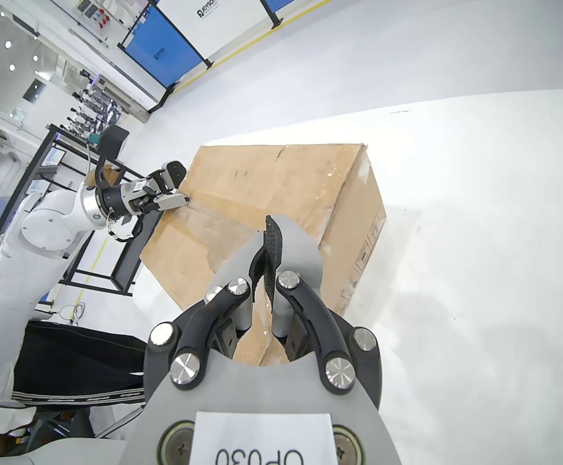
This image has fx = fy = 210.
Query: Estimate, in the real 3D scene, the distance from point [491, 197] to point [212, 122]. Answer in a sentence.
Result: Measured in 3D, the distance from point [491, 197] to point [212, 122] is 272.2 centimetres.
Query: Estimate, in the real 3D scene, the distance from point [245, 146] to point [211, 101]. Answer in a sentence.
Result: Measured in 3D, the distance from point [245, 146] to point [211, 101] is 300.6 centimetres.
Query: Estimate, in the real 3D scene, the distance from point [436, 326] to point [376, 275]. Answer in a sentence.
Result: Measured in 3D, the distance from point [436, 326] to point [376, 275] is 9.0 centimetres.
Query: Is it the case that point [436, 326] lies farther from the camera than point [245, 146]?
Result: Nope
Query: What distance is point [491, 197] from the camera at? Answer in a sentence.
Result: The estimated depth of point [491, 197] from the camera is 24.4 centimetres.
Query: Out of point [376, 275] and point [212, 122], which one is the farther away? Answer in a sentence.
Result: Between point [376, 275] and point [212, 122], the one lying at greater depth is point [212, 122].
